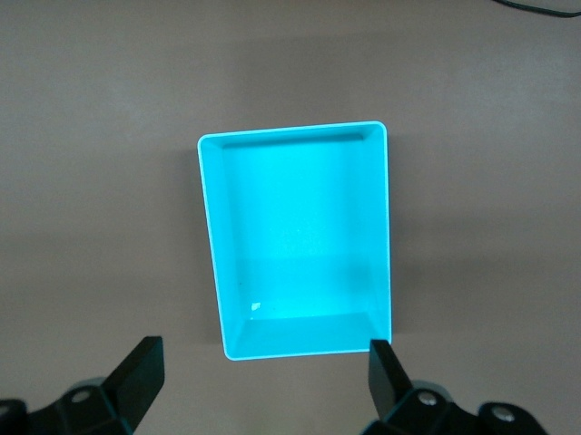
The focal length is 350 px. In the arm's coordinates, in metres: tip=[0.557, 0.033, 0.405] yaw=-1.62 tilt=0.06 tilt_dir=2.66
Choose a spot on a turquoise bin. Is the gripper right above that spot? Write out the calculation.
Turquoise bin: at (295, 197)
Going straight down, the gripper lands at: (289, 213)
Offset right in the image ~ 0.010 m
Offset up in the image ~ 0.027 m
Image right, in the arm's axes = (cos(yaw), sin(yaw)) = (cos(-1.62), sin(-1.62)) = (-0.049, -0.999)
Image up, in the arm's axes = (-sin(yaw), cos(yaw)) = (0.999, -0.049)
Move = offset right * image right + offset up * image up = 0.010 * (-0.049, -0.999) + 0.027 * (0.999, -0.049) = (0.026, -0.011) m
New position = tip + move = (0.557, 0.033) + (0.026, -0.011) = (0.583, 0.022) m
Length of the move = sqrt(0.026**2 + (-0.011)**2) = 0.028 m
Lined up (within 0.02 m)? 0.028 >= 0.02, so no
